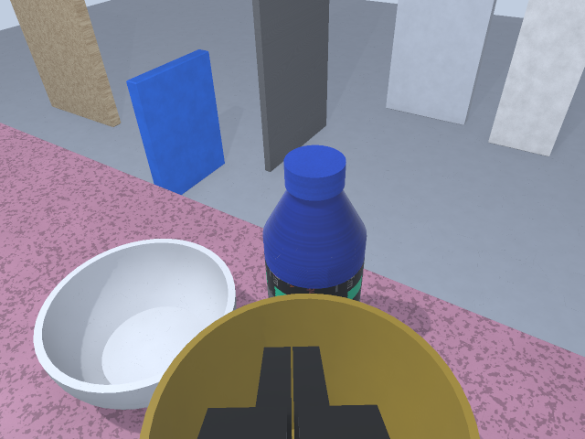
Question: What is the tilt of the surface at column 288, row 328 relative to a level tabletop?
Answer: ~82°

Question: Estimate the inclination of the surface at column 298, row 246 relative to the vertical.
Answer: ~27°

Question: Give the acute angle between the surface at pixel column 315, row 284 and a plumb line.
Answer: ~0°

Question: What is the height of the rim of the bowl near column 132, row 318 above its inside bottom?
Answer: ~4 cm

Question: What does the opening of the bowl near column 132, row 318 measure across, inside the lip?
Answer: ~11 cm

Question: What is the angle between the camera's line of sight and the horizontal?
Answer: ~39°

